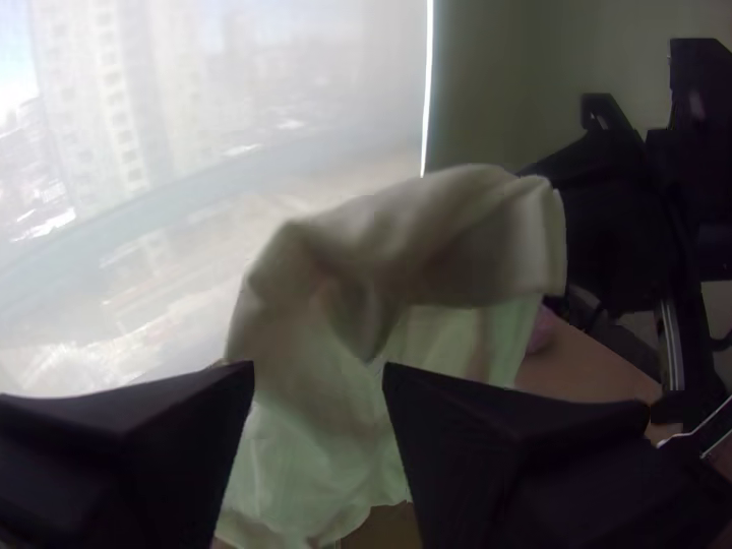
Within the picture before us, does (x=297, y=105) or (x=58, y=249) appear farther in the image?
(x=297, y=105)

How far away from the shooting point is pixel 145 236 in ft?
1.784

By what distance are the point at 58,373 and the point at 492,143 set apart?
1482mm

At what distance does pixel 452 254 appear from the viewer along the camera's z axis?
0.396 ft

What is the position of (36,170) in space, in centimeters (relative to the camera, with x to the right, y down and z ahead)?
(-48.9, -16.6, 33.4)

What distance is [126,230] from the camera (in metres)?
0.509

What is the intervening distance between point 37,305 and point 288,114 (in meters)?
0.616

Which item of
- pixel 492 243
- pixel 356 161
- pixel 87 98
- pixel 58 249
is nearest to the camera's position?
pixel 492 243

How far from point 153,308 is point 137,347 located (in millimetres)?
103

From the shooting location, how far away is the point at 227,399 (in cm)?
7.8

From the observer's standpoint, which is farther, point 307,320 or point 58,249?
point 58,249

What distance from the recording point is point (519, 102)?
1112 mm

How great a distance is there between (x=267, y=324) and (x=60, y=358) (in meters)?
0.686

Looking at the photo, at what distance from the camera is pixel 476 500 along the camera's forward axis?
5.5cm

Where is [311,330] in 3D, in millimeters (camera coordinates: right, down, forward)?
(-19, 20, 122)

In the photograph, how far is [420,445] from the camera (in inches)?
3.16

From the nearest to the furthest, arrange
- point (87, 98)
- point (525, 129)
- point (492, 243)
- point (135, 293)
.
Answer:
point (492, 243)
point (87, 98)
point (135, 293)
point (525, 129)

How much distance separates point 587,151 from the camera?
0.146m

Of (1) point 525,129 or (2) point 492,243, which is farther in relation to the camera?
(1) point 525,129

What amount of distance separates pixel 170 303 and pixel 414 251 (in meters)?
0.677

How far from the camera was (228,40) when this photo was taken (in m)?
0.477

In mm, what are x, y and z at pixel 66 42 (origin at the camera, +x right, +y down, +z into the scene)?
(-412, -348, 276)

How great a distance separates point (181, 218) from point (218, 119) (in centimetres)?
19.8
